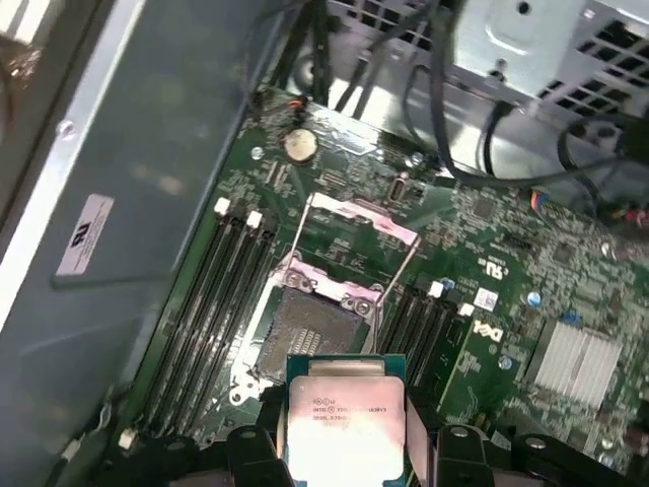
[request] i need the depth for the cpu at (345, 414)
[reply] About 14.4 cm
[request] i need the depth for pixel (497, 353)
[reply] About 25.5 cm
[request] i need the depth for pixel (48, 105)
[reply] About 10.3 cm
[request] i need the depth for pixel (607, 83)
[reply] About 22.7 cm
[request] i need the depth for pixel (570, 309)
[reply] About 25.6 cm
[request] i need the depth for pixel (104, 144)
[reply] About 13.2 cm
